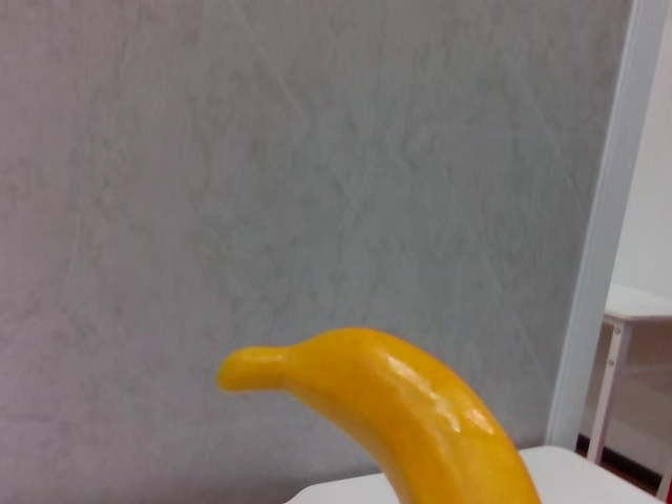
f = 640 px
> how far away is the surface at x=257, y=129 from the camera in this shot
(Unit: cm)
Roughly 57 cm from the viewpoint.
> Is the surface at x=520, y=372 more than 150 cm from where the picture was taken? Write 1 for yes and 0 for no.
0
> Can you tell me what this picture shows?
A shiny yellow banana, possibly a fake one, is seen close up in front of a mottled grey panel, with white table surfaces nearby.
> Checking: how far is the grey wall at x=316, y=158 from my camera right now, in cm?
It's about 60 cm away.
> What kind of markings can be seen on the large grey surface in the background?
Faint streaks and mottled blotches
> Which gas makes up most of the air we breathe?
Nitrogen
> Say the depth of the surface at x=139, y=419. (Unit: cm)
Looks like 57 cm.
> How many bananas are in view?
There is one banana in view.
